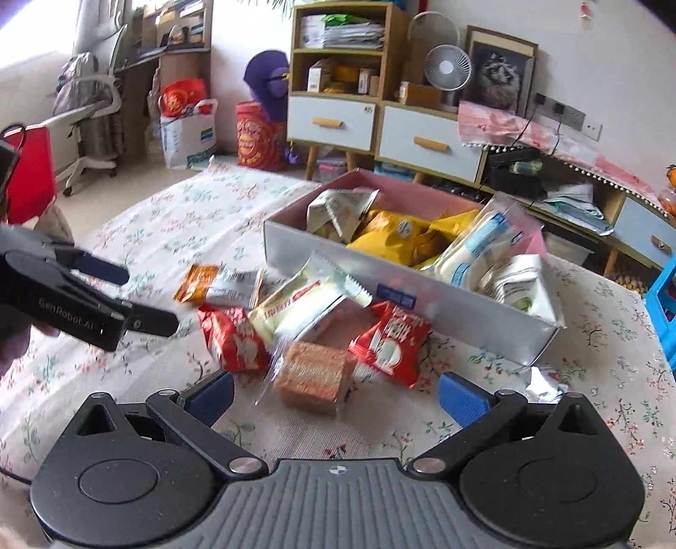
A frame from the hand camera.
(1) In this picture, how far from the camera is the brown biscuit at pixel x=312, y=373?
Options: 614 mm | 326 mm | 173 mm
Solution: 173 mm
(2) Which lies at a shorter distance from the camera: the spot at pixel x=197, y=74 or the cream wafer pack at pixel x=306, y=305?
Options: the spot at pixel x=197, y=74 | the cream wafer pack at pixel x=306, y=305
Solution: the cream wafer pack at pixel x=306, y=305
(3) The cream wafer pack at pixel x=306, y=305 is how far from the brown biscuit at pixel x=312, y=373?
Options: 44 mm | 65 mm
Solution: 65 mm
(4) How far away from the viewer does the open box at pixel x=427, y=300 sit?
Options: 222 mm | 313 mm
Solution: 222 mm
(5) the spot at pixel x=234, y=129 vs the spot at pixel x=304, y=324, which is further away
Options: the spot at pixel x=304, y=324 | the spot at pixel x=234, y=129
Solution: the spot at pixel x=234, y=129
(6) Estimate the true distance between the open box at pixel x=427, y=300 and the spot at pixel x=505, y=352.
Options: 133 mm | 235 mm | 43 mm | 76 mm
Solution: 76 mm
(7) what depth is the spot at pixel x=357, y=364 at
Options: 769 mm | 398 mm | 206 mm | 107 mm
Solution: 206 mm
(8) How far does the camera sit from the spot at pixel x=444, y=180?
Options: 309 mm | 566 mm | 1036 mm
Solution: 1036 mm
